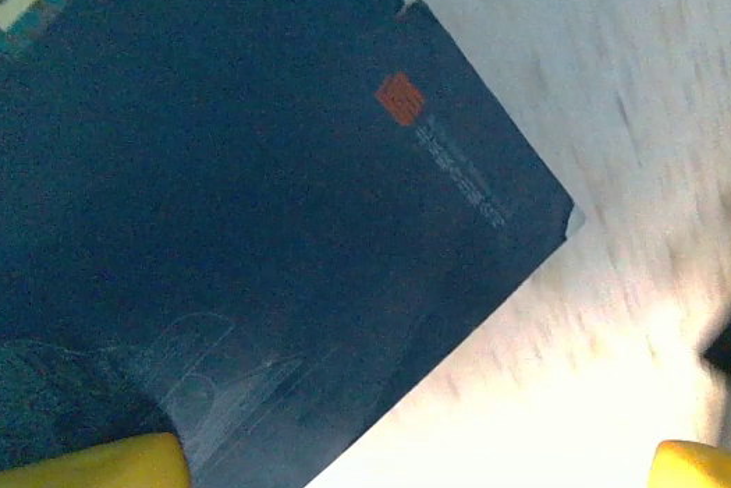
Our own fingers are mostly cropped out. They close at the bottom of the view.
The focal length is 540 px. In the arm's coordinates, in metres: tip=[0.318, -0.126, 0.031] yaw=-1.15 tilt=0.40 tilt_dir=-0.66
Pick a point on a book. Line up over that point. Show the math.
Book: pixel (240, 186)
Going straight down, the gripper lands at: (380, 408)
Offset right in the picture: about -0.024 m
Offset up in the picture: about 0.047 m
Picture right, in the arm's axes = (cos(yaw), sin(yaw)) = (cos(-1.15), sin(-1.15)) = (0.408, -0.913)
Picture up, in the arm's axes = (-sin(yaw), cos(yaw)) = (0.913, 0.408)
Move = offset right * picture right + offset up * picture up = -0.024 * (0.408, -0.913) + 0.047 * (0.913, 0.408) = (0.033, 0.041) m
Target = tip + move = (0.318, -0.126) + (0.033, 0.041) = (0.351, -0.085) m
Length of the move = sqrt(0.033^2 + 0.041^2) = 0.053 m
Already lined up (within 0.02 m)? 0.053 >= 0.02, so no
